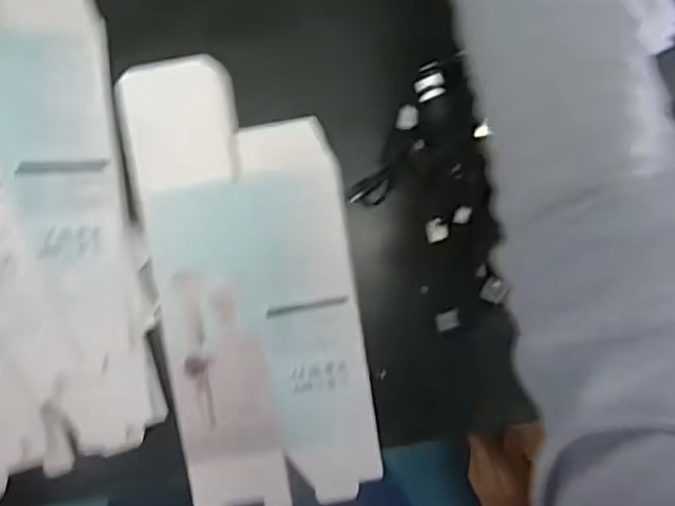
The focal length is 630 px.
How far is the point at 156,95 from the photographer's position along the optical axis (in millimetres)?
366

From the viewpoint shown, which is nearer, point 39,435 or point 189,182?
point 39,435

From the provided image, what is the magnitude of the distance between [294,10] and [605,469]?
293 mm

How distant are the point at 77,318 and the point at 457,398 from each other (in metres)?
0.27

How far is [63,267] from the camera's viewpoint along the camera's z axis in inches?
13.15

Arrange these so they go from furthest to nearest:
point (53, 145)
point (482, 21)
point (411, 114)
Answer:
1. point (411, 114)
2. point (53, 145)
3. point (482, 21)

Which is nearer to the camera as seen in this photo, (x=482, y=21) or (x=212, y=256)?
(x=482, y=21)

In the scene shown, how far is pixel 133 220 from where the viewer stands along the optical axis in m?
0.36

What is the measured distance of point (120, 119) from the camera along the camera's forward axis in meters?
0.36

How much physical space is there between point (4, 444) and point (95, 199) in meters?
0.14

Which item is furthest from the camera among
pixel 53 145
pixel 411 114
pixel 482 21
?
pixel 411 114

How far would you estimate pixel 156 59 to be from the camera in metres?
0.37

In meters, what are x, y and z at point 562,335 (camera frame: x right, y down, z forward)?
(0.081, 0.031, 0.242)

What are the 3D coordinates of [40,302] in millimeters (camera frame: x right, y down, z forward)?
(-162, 27, 326)

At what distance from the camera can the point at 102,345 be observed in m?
0.33

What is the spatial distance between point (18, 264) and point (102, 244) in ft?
0.15

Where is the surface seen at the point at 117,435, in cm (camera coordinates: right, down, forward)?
(-12.3, 10.3, 33.5)

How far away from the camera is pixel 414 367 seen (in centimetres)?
47.0

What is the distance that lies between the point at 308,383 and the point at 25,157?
0.21 metres

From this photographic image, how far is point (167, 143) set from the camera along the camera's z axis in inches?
14.31

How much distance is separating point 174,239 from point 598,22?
9.12 inches

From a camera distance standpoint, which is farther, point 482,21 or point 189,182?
point 189,182

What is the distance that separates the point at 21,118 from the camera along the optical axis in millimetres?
341
